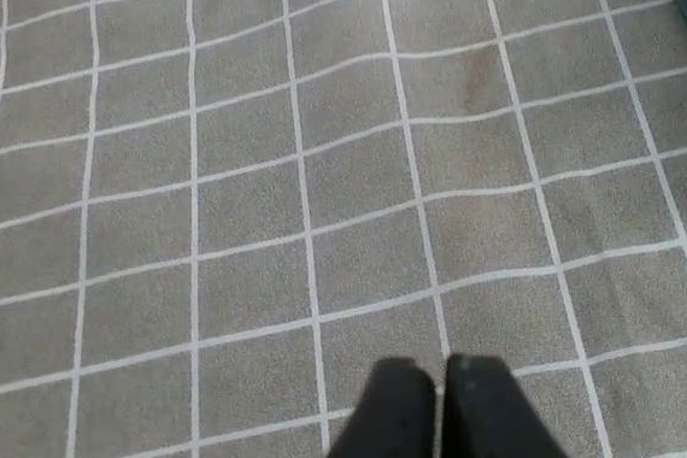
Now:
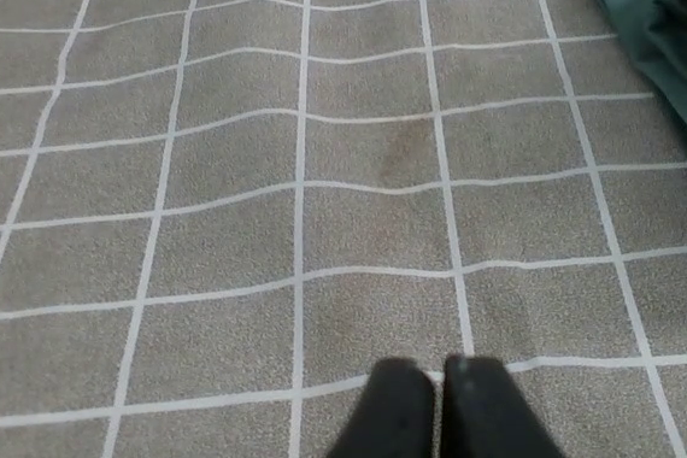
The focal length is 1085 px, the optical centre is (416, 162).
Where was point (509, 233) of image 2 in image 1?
[571, 145]
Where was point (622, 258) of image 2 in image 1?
[659, 157]
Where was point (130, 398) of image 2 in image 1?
[322, 309]
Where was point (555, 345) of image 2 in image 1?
[616, 239]
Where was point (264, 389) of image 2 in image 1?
[413, 291]
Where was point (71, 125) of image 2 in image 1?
[214, 84]
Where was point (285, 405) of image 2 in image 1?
[429, 301]
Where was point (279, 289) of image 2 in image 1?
[405, 210]
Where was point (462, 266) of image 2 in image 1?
[539, 179]
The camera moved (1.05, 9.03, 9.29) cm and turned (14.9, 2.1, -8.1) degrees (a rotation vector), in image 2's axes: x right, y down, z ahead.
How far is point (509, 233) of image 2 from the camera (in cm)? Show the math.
In image 1: (571, 145)
Lens distortion: small
With the camera's turn undone = (571, 145) rotated by (-14.9, -2.1, 8.1) degrees = (515, 451)
Parallax in y = 451 - 233 = 218 px
Pixels from centre = 451 - 162 = 289 px
Depth = (focal length * move down - pixels from centre * move ahead) / parallax = (1085 * 9.03 - 289 * 9.29) / 218 = (9797.55 - 2684.81) / 218 = 7112.74 / 218 = 32.6 cm
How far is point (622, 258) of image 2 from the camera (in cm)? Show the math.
In image 1: (659, 157)
Lens distortion: small
With the camera's turn undone = (659, 157) rotated by (-14.9, -2.1, 8.1) degrees = (604, 477)
Parallax in y = 477 - 258 = 219 px
Pixels from centre = 477 - 162 = 315 px
Depth = (focal length * move down - pixels from centre * move ahead) / parallax = (1085 * 9.03 - 315 * 9.29) / 219 = (9797.55 - 2926.35) / 219 = 6871.2 / 219 = 31.4 cm
